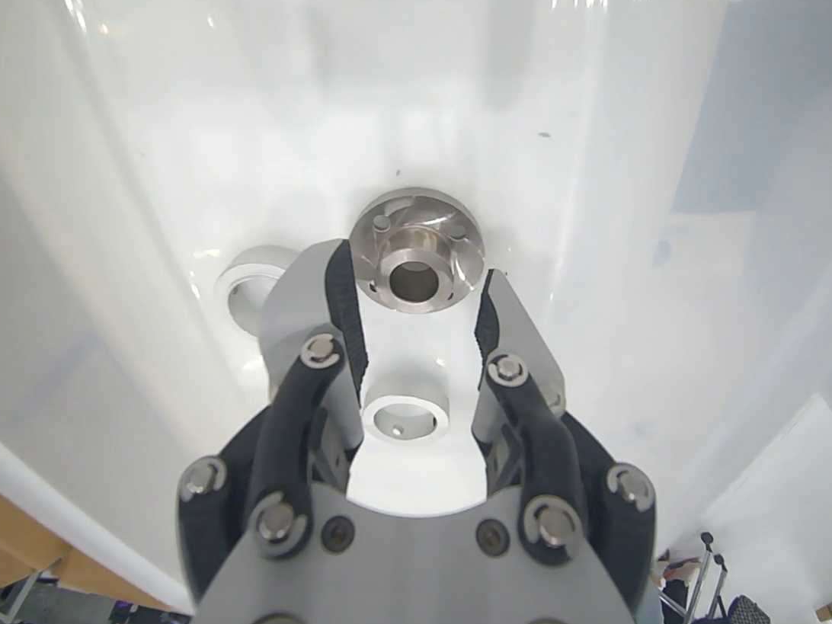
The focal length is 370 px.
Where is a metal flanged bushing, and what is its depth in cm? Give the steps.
Position in the image: (417, 249)
Edges: (406, 190), (428, 312)
Size in pixels = √((428 − 406)² + (312 − 190)²) = 124 px
Physical size ≈ 4.6 cm
Depth = focal length × physical size / size in pixels = 370 × 4.6 / 124 = 13.7 cm
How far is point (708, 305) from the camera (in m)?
0.16
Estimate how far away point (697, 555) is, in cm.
195.4
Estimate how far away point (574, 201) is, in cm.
13.7
